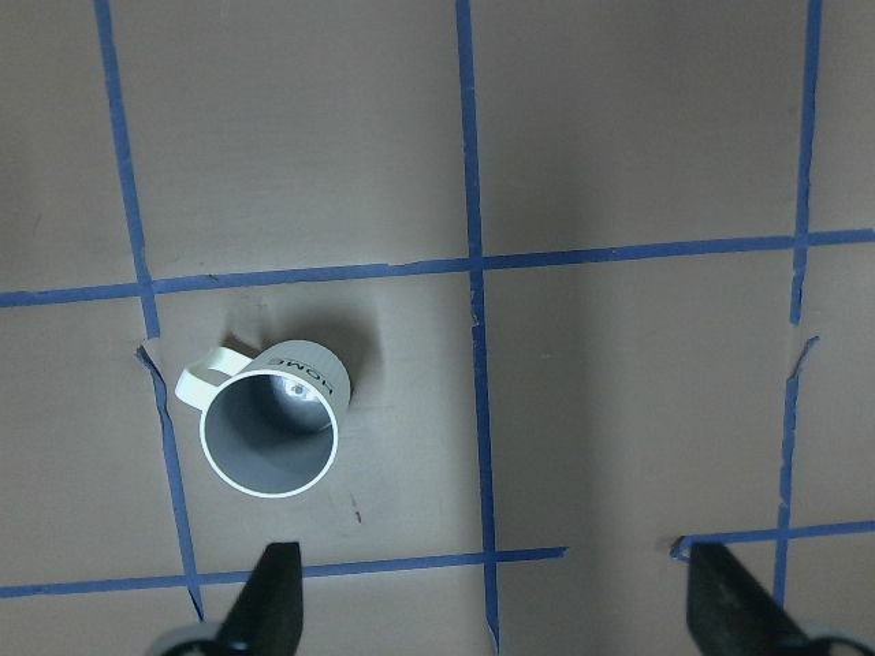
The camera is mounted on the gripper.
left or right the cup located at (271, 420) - left
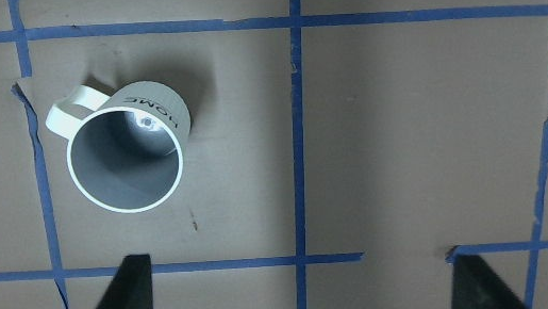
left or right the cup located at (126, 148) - left
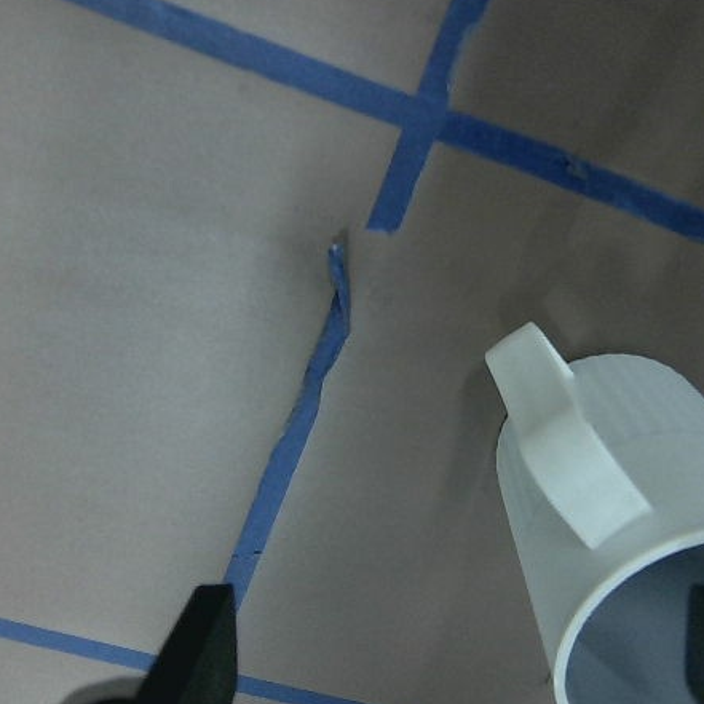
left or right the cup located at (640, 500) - right
